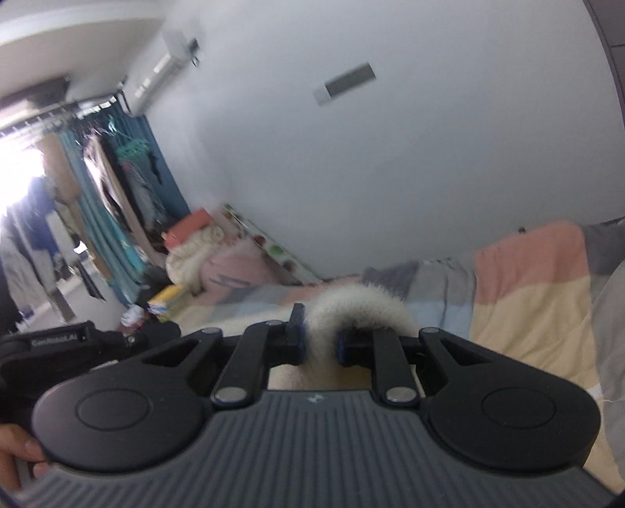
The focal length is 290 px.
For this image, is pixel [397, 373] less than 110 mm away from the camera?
yes

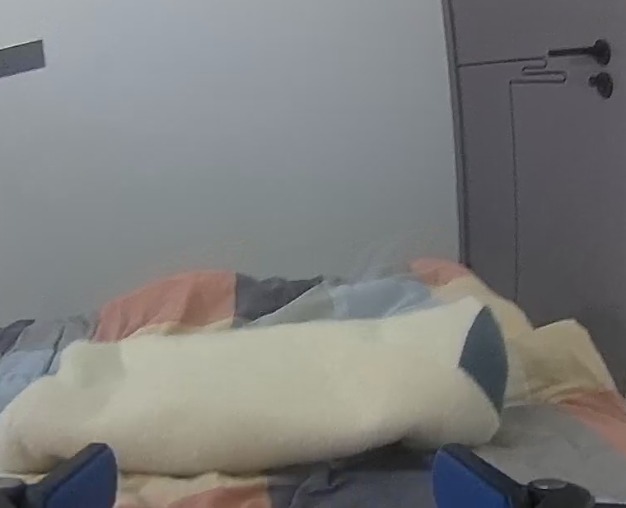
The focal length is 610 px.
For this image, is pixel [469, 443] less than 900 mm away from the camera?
yes

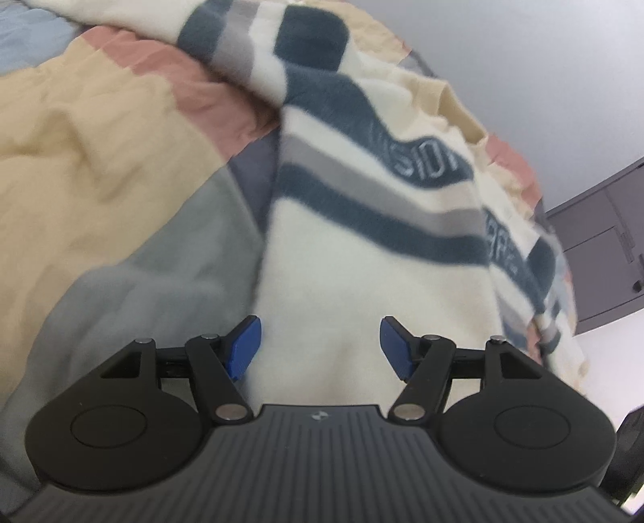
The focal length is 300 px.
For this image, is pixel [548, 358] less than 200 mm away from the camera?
no

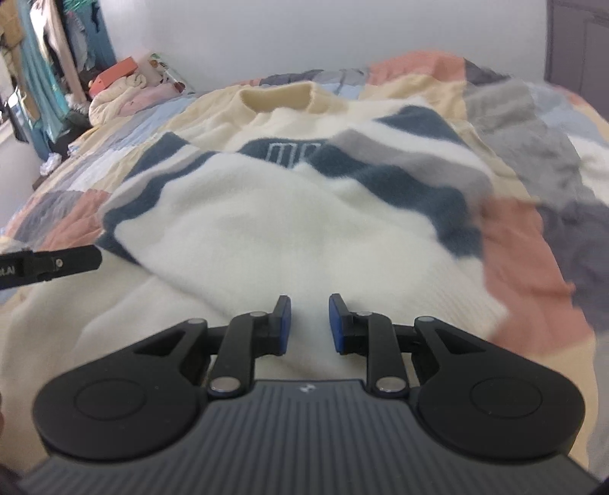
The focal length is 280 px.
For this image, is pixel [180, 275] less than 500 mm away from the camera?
yes

